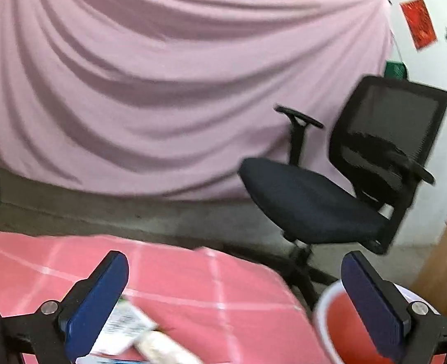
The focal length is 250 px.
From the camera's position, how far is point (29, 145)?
0.794 m

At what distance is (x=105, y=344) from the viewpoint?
6.52 inches

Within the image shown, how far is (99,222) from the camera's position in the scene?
3.648 ft

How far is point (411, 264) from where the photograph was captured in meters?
1.448

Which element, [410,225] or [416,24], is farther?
[410,225]

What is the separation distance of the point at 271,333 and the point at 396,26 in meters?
1.613

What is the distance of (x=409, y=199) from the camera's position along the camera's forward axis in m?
0.519

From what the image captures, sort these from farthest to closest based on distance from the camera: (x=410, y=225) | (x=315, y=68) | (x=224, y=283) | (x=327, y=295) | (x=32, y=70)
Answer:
(x=410, y=225), (x=315, y=68), (x=32, y=70), (x=327, y=295), (x=224, y=283)

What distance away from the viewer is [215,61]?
0.902 metres

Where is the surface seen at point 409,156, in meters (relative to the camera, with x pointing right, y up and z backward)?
(0.592, 0.081, -0.646)

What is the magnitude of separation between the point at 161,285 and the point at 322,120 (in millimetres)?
1010

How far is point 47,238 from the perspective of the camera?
0.275m

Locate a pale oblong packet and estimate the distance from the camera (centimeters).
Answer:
(168, 354), 17.6 centimeters

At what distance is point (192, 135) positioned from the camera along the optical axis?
3.238 ft

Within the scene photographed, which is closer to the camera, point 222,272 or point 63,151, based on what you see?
point 222,272

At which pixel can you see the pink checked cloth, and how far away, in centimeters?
[231, 315], 25.9 centimeters

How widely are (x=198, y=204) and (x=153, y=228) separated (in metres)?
0.252

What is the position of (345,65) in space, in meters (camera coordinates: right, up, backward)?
(0.565, 0.544, -0.991)

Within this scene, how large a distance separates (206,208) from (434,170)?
178.1 cm
